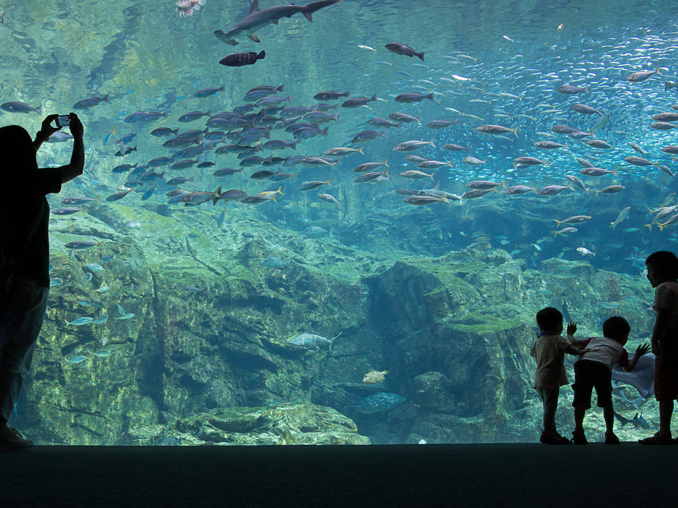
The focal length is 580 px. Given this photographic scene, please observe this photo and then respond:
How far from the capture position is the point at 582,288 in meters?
24.7

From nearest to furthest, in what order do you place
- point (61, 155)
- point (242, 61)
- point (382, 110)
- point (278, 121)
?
1. point (242, 61)
2. point (278, 121)
3. point (61, 155)
4. point (382, 110)

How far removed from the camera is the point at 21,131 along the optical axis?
134 inches

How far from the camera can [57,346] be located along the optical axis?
17268 millimetres

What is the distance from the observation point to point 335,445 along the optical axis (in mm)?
4395

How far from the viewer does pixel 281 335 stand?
22967 mm

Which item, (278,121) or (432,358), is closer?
(278,121)

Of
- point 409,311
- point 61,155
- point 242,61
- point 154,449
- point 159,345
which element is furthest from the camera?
point 61,155

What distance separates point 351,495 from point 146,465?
1.26 meters

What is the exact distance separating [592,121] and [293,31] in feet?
56.7

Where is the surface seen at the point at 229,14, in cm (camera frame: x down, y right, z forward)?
(-1114, -517, 2702)

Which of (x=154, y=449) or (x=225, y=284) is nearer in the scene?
(x=154, y=449)

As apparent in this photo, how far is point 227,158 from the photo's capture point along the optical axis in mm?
36983

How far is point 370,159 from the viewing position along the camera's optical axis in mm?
38571

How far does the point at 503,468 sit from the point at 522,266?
24.2 meters

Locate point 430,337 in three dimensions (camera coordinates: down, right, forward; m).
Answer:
(3.24, 3.48, 22.40)

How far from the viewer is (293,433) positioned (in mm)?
16646

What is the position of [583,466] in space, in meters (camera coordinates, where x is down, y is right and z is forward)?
(0.93, 1.06, 2.54)

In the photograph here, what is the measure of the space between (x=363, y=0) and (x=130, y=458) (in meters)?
24.3

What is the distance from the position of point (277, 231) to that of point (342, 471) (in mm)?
31005

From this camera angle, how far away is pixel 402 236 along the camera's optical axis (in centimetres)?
3950

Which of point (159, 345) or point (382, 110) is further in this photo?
point (382, 110)

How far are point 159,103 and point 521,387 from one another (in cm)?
2373
